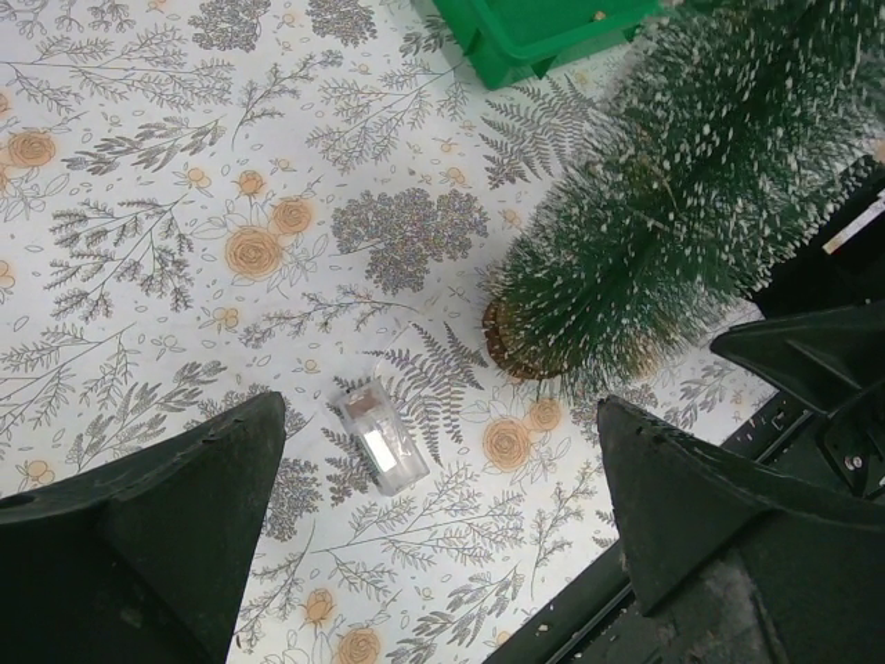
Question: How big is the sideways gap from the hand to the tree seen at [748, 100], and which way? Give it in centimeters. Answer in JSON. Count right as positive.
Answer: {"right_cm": 9.3}

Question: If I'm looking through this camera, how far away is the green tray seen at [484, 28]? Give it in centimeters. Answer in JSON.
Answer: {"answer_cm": 43.2}

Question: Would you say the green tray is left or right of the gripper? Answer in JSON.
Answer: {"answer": "right"}

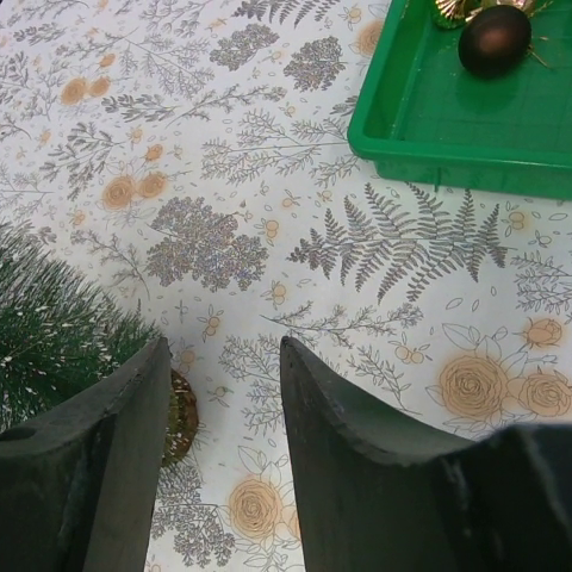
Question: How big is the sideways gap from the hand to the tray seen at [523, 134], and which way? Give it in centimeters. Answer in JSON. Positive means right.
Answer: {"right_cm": 22.2}

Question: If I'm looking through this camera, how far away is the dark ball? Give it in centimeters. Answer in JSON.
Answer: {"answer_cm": 33.4}

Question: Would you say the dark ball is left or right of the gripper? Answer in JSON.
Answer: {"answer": "right"}

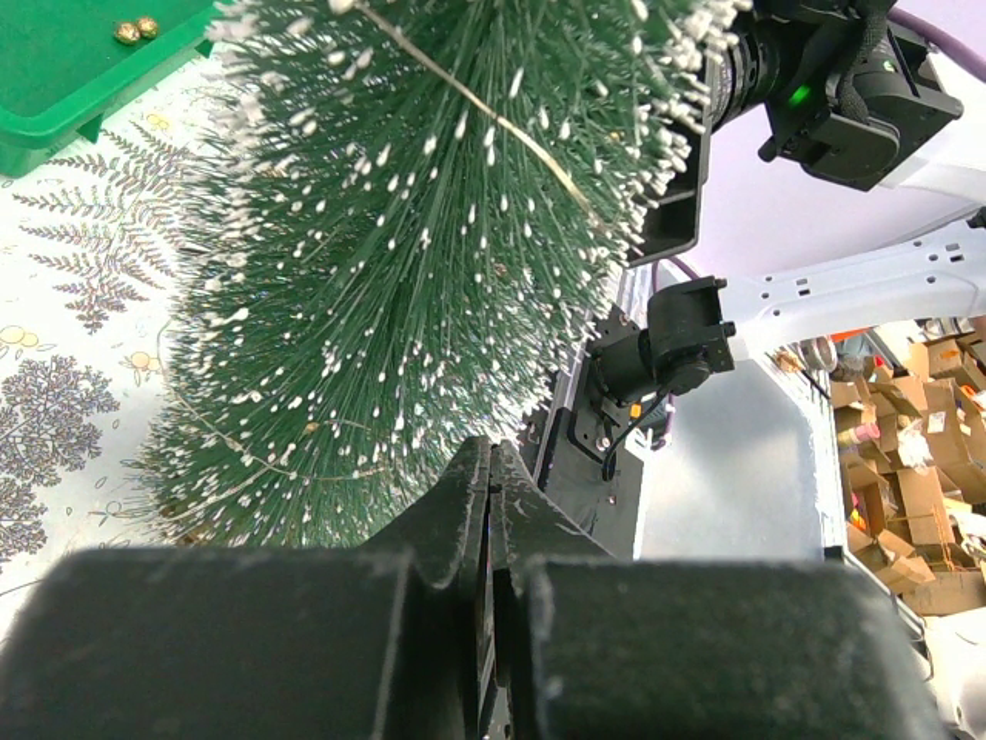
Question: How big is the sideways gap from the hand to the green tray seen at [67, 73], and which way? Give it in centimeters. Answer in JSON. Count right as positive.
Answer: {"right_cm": -27.2}

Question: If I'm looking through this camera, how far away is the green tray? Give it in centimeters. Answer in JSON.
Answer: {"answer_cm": 37.8}

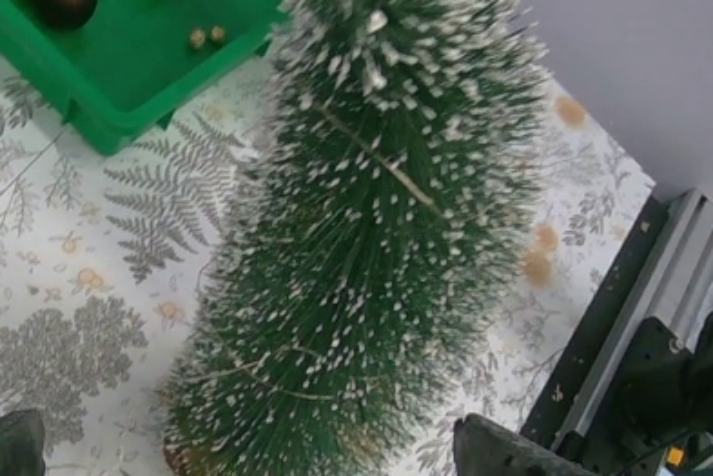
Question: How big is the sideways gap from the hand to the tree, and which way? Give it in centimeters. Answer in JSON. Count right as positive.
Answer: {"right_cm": 3.0}

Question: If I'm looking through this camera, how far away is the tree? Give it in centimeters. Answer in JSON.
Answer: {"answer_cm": 18.1}

